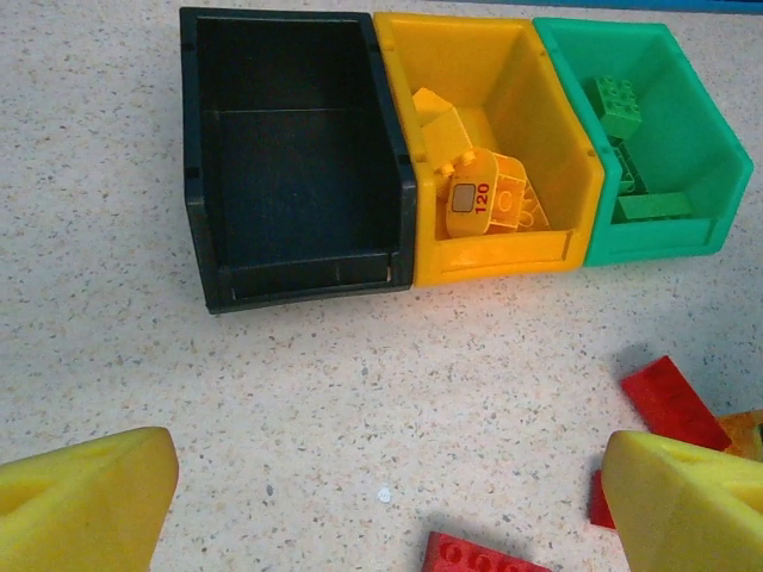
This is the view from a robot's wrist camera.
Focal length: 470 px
Compare the yellow bin at (483, 64) and the small red lego at (674, 411): which one is farther from the gripper's fingertips? Answer: the yellow bin
Reply with right or left: which side of the yellow bin at (483, 64) is the black container at (301, 184) on in the image? Answer: left
To get to the yellow bin at (483, 64), does the black container at (301, 184) need to travel up or down in the frame? Answer: up
